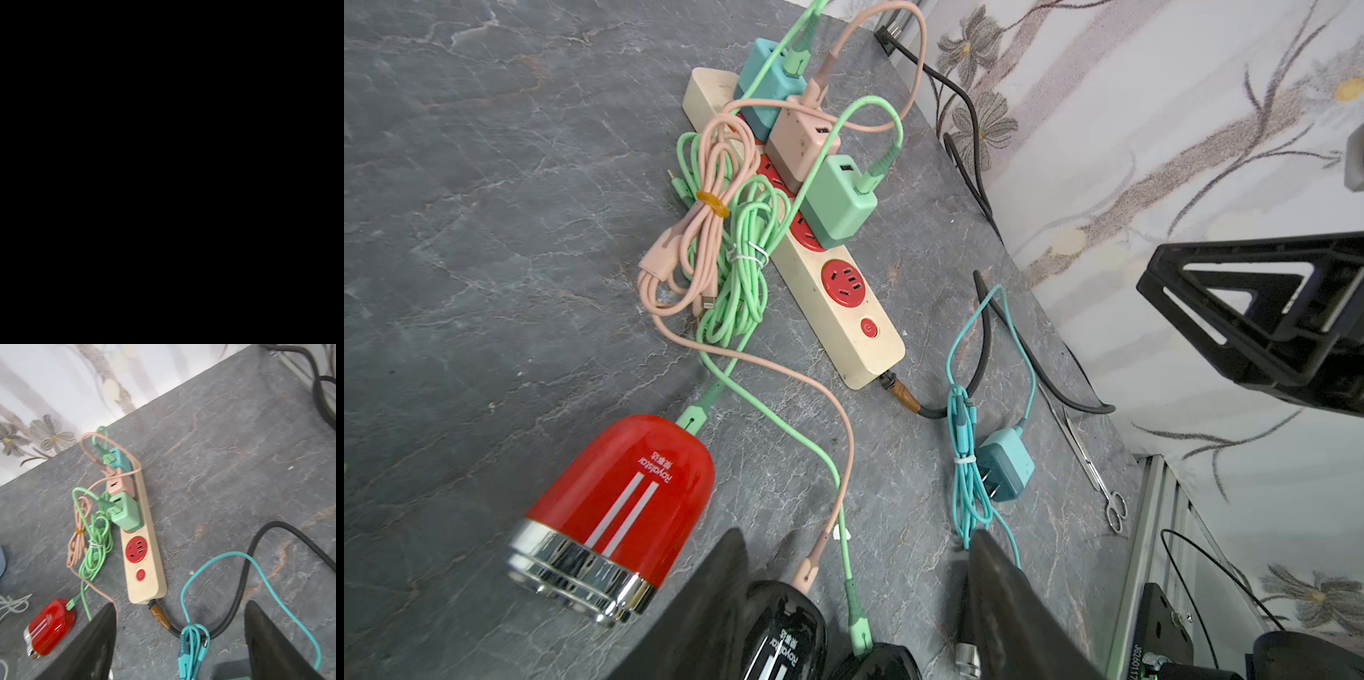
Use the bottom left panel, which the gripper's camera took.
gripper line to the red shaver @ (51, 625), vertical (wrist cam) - 17.9 cm down
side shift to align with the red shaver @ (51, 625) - 18.3 cm left
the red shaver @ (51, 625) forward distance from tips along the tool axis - 10.9 cm
